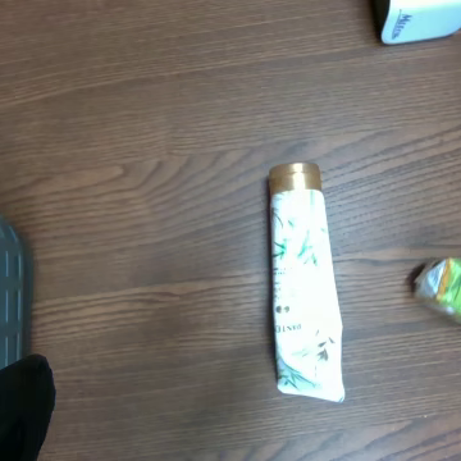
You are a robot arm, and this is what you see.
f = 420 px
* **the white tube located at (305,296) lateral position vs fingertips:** right 3.6 centimetres
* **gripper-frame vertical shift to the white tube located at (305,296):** down 13.3 centimetres
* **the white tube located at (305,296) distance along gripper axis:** 22.5 centimetres
